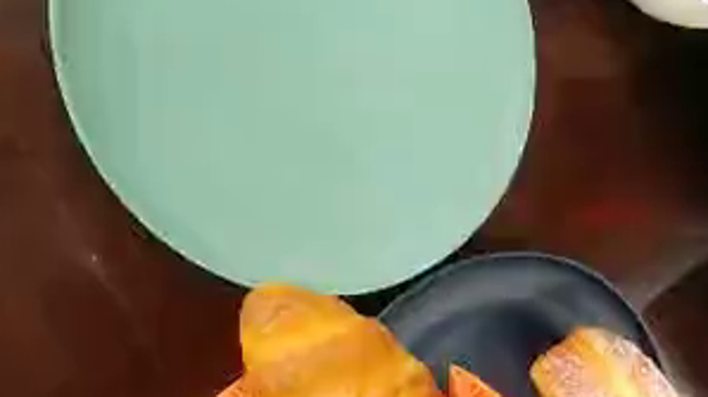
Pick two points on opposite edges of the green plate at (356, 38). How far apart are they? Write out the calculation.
True size ≈ 25.2 cm
Endpoints: (53, 38), (531, 38)
Apparent size = 531 - 53 = 478 px
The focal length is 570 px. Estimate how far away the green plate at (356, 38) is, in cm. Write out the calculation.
Depth = focal length · true size / apparent size = 570 · 25.2 / 478 = 30.1 cm
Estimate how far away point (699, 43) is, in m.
0.40
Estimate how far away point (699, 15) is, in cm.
33.3
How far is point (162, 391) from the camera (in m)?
0.30
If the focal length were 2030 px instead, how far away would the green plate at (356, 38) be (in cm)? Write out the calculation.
Depth = focal length · true size / apparent size = 2030 · 25.2 / 478 = 107.0 cm
